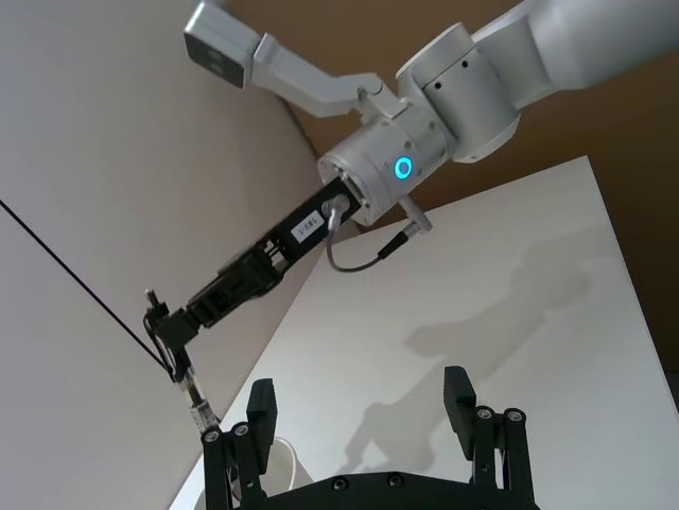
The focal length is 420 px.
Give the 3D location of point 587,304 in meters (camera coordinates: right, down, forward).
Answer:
(0.256, 0.049, 0.426)

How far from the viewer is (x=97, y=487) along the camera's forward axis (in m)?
0.456

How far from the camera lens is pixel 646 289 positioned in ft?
2.573

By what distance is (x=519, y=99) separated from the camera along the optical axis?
29.8 centimetres

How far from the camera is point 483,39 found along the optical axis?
285mm

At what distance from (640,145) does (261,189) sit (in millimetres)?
631

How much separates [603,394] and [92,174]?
1.998ft

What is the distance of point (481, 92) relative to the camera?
283 millimetres

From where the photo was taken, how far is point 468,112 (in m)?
0.285

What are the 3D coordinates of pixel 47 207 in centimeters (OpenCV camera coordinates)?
(-33.9, -5.7, 48.1)

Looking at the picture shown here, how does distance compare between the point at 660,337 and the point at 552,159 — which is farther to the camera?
the point at 660,337

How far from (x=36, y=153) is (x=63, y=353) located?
235mm

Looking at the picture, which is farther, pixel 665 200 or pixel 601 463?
pixel 665 200

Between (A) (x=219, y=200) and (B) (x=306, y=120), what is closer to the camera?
(A) (x=219, y=200)

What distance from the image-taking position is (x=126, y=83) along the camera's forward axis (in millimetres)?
600

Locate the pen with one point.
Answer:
[196,401]

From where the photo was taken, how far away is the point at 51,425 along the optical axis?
437 millimetres

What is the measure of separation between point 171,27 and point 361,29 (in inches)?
12.47
